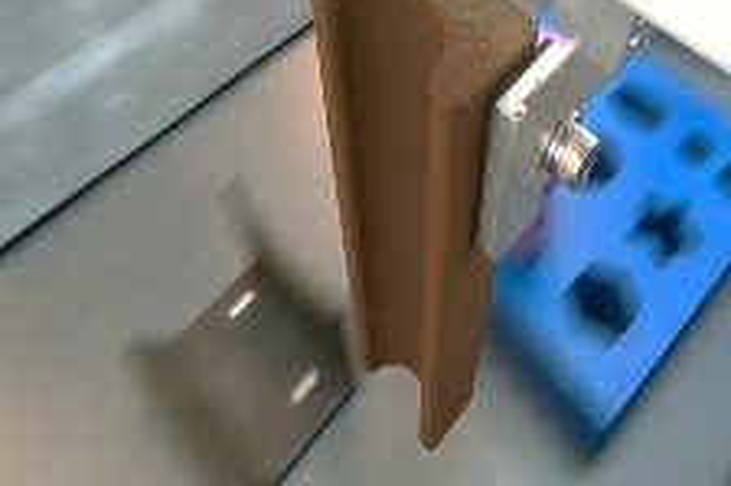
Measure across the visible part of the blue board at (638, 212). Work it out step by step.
Physical span ≈ 23.0 cm
Edge pixels: (528, 362), (716, 107)
Span in the image = √((716 − 528)² + (362 − 107)²) = 317 px
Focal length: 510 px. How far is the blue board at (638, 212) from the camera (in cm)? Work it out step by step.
Depth = focal length × physical span / span in the image = 510 × 23.0 / 317 = 37.0 cm
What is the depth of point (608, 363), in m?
0.304
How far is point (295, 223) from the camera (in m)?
0.432
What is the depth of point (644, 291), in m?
0.327
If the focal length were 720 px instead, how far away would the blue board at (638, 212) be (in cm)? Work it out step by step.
Depth = focal length × physical span / span in the image = 720 × 23.0 / 317 = 52.2 cm
